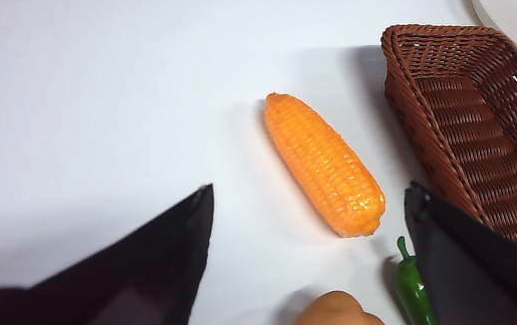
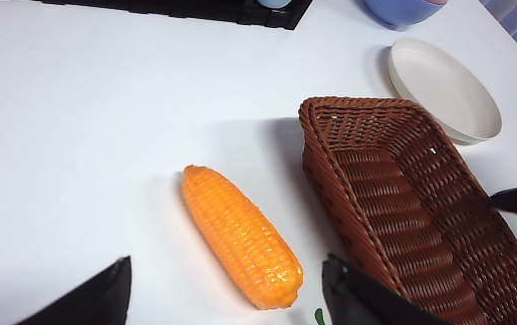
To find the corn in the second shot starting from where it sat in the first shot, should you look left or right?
left
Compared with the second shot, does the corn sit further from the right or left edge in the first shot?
left
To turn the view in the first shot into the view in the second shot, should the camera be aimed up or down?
up
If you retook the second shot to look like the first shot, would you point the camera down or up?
down
